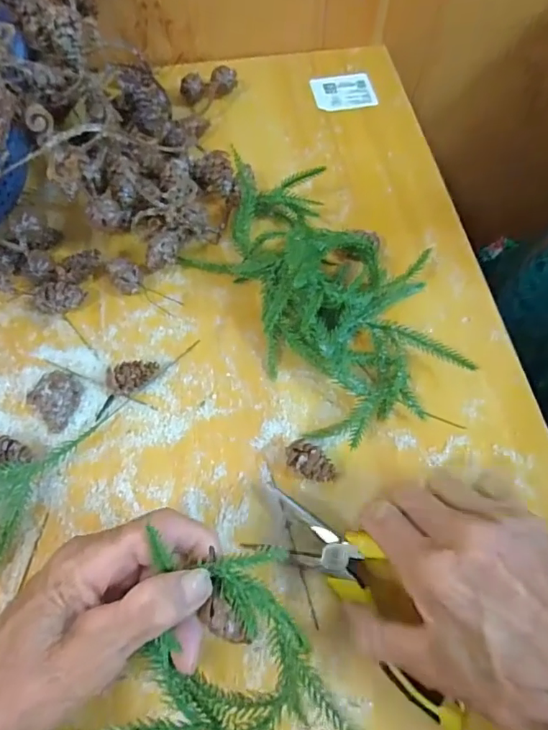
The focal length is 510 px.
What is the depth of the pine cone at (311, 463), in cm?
32.2
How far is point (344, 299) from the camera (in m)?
0.345
